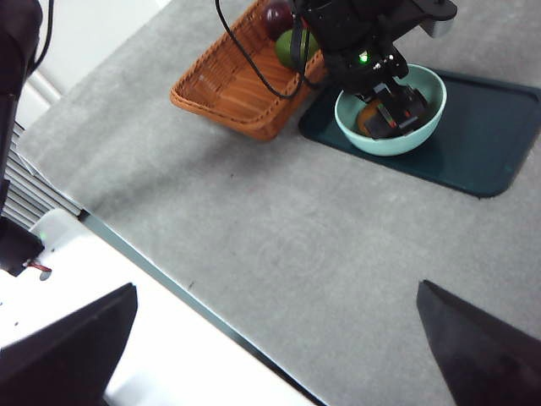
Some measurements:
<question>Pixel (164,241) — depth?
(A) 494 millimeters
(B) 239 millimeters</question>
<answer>(A)</answer>
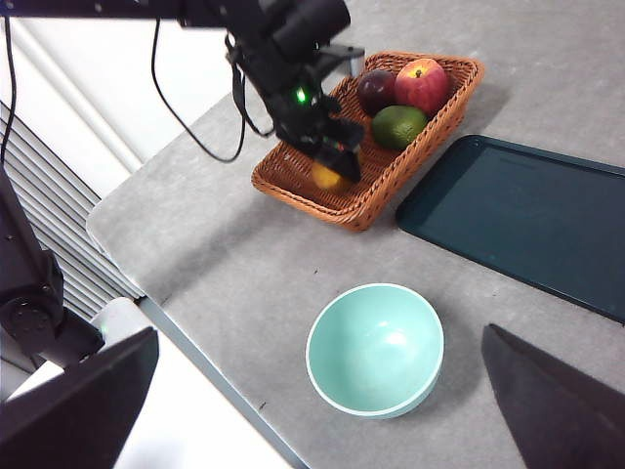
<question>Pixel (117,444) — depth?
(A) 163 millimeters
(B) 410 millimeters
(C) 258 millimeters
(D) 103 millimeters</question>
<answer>(D)</answer>
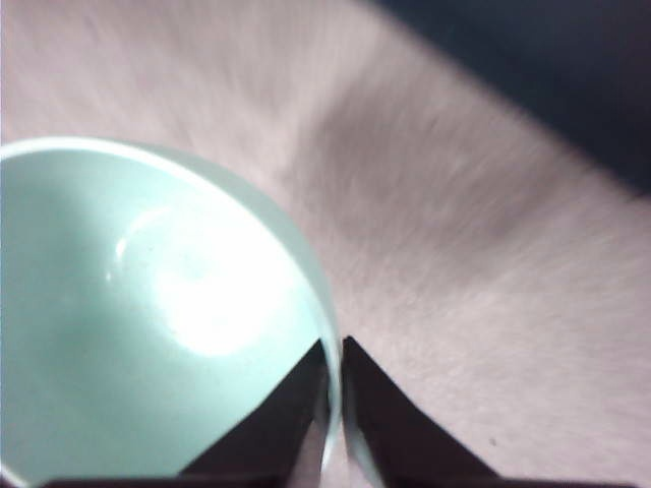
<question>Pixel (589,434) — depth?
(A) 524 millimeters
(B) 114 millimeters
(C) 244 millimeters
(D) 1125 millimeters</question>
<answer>(C)</answer>
